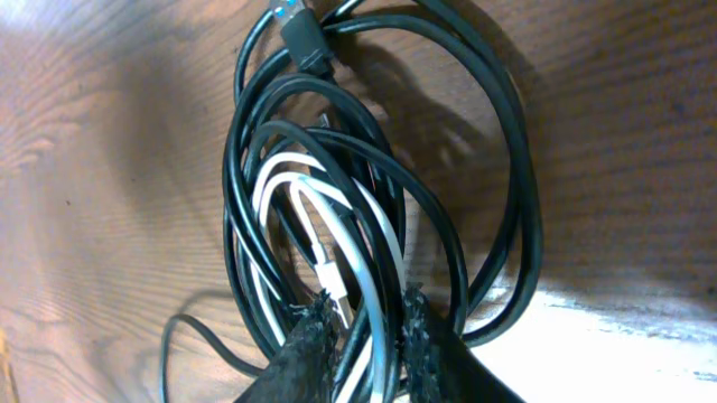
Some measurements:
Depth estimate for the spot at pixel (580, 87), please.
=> 9.2 cm
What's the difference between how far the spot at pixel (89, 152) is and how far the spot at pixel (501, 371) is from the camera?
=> 17.8 cm
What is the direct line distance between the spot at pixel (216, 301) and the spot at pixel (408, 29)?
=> 17.7 cm
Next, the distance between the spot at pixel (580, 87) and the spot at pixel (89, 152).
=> 34.2 cm
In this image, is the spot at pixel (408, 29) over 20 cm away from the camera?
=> No
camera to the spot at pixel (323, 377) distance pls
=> 7.9 cm
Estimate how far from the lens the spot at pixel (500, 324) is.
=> 10.8 cm
